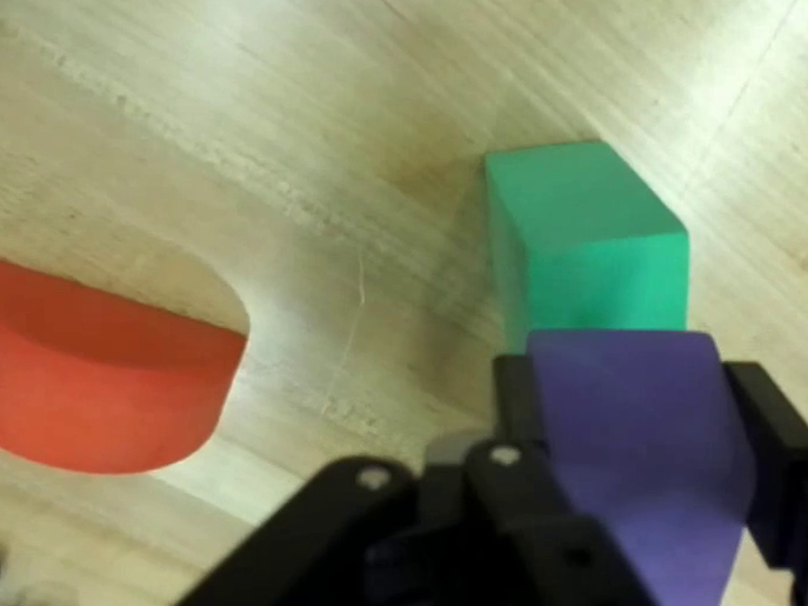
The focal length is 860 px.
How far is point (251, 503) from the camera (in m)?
0.305
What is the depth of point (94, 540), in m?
0.305
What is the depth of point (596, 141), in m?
0.256
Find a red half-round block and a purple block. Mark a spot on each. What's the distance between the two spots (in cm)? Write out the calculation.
Red half-round block: at (93, 373), depth ≈ 23.2 cm
Purple block: at (652, 465), depth ≈ 14.4 cm
Gap across the image ≈ 13.3 cm
Depth gap = 23.2 − 14.4 = 8.8 cm
Total distance = √(gap across the image² + depth gap²) = √(13.3² + 8.8²) = 15.9 cm
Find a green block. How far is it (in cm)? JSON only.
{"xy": [585, 232], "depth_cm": 19.2}
